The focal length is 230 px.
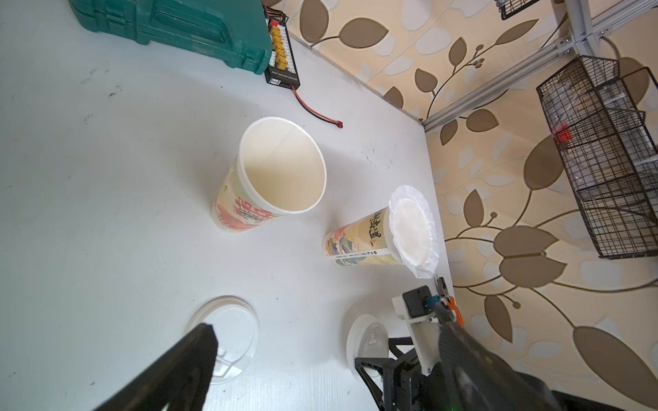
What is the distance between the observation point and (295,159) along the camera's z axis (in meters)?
0.25

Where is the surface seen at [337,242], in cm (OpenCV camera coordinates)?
(1.5, 5.7, 37.8)

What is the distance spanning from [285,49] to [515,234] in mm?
725

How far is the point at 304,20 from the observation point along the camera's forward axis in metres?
0.51

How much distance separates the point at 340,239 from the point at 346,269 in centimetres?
9.3

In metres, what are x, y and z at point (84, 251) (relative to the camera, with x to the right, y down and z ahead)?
(-0.249, 0.044, 0.234)

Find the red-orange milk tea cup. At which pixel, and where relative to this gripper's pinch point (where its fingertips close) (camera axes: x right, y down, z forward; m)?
(281, 167), offset (-0.054, -0.092, 0.172)

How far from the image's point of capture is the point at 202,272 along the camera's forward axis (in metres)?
0.29

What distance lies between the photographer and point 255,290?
12.85 inches

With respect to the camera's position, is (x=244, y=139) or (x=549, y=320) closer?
(x=244, y=139)

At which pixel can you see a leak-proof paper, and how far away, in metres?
(413,235), 0.299 metres

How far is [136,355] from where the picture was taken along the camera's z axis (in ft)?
0.78

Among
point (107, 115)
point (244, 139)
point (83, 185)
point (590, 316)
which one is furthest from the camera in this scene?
point (590, 316)

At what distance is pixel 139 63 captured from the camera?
12.13 inches

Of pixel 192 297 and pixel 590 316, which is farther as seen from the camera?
pixel 590 316

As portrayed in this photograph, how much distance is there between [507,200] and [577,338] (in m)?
0.33

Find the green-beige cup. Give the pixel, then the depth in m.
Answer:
[359, 238], 0.332 m

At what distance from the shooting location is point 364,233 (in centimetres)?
32.6

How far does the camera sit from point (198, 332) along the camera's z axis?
0.09 metres

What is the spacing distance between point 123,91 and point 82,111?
0.05 meters
